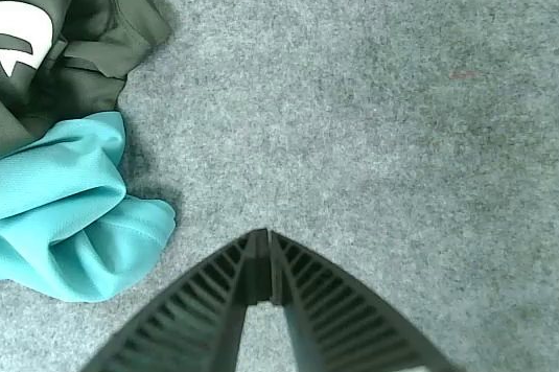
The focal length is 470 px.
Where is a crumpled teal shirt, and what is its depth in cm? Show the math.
Location: (60, 215)
Edges: (16, 152), (98, 301)
Size in the image = sqrt((98 - 16)^2 + (301 - 152)^2) = 170 px
Actual size ≈ 8.7 cm
Depth = focal length * actual size / size in the image = 470 * 8.7 / 170 = 24.1 cm
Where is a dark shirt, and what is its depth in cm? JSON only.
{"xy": [39, 25], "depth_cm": 24.4}
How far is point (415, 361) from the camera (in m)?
0.083
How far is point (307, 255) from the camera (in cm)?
12.1
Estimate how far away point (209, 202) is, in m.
0.279
